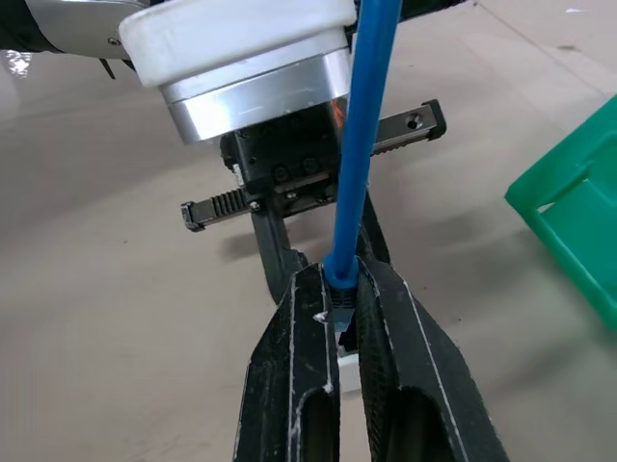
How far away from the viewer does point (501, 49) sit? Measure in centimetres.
25.5
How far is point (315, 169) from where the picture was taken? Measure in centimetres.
12.4
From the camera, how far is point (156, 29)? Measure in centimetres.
8.2
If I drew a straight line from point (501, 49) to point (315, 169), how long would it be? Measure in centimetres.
21.2
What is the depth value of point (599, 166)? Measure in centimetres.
13.9
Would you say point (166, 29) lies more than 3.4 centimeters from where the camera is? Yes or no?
yes
